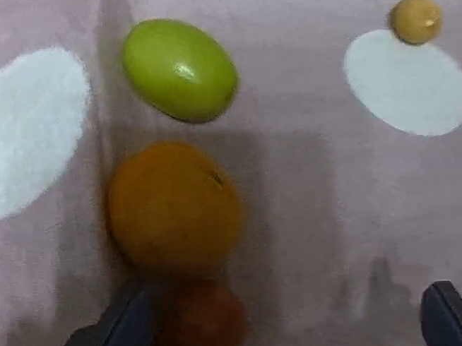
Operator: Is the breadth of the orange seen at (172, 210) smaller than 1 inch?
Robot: no
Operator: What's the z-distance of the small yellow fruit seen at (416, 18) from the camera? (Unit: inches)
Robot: about 8.5 inches
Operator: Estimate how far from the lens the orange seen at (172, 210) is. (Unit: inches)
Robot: about 4.6 inches
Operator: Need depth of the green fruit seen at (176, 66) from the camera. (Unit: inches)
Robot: about 6.1 inches
